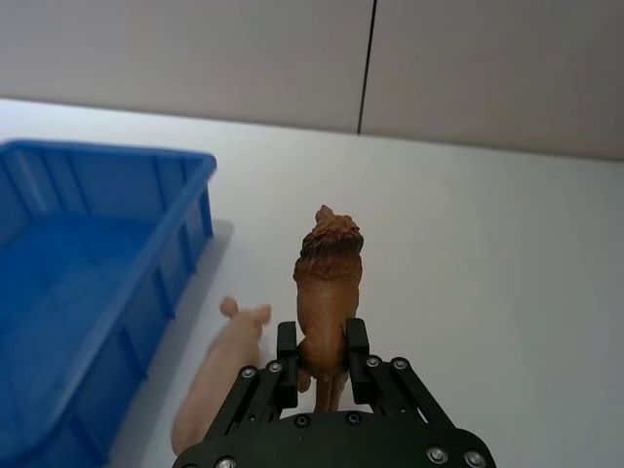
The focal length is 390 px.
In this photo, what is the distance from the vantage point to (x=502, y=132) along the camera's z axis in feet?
1.683

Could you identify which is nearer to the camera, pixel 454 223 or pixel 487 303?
pixel 487 303

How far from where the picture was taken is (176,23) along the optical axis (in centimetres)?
49.3

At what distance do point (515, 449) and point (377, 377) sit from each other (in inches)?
5.08

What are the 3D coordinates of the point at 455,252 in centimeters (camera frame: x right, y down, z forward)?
(13.0, 1.6, 34.4)

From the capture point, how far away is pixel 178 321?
0.879 feet

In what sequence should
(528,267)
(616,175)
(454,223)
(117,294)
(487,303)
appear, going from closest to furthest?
(117,294) → (487,303) → (528,267) → (454,223) → (616,175)

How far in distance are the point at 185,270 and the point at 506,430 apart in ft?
0.764

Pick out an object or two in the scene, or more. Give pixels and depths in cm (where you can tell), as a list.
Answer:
- box wall (189, 220)
- brown lion doll (326, 277): 16.9 cm

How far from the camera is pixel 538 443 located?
0.212 meters

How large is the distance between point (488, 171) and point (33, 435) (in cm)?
47.7

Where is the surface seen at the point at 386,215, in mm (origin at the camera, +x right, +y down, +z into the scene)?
(76, -19, 383)

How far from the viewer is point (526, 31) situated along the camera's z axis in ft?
1.438

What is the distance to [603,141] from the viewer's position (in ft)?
1.630

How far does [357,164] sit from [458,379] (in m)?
0.289

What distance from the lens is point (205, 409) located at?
0.168 m

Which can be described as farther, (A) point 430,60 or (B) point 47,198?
(A) point 430,60

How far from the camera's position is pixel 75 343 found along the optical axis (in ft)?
0.808
